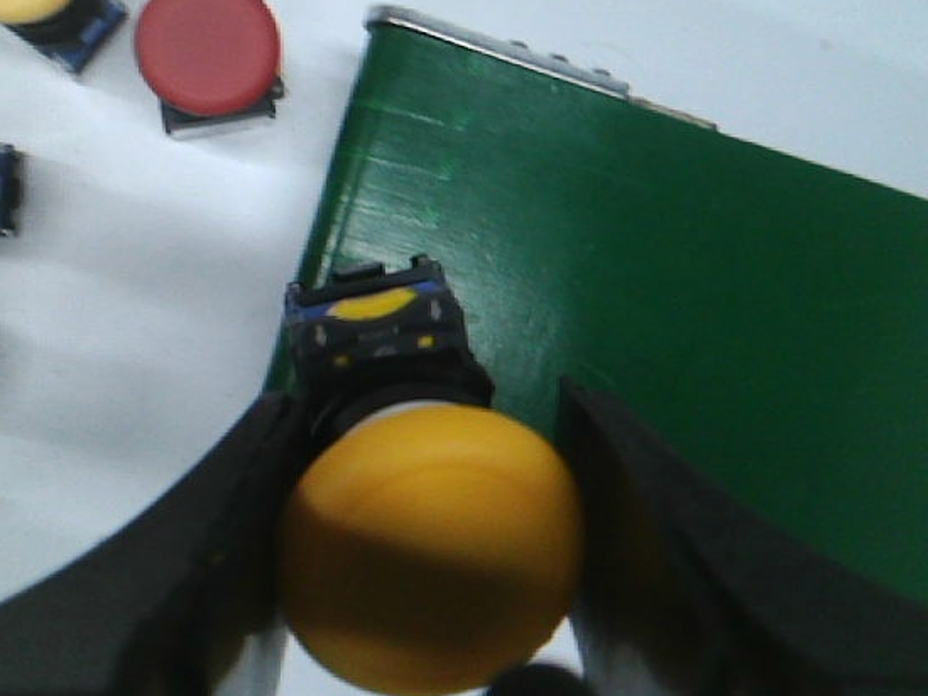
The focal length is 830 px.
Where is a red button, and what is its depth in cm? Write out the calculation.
Pixel: (208, 43)
Opposite edges: (136, 45), (279, 45)
Size in pixels = 279 - 136 = 143 px
Physical size: about 3.7 cm
Depth = focal length * physical size / size in pixels = 830 * 3.7 / 143 = 21.5 cm
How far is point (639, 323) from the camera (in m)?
0.255
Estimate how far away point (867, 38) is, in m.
0.351
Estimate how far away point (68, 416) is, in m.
0.286
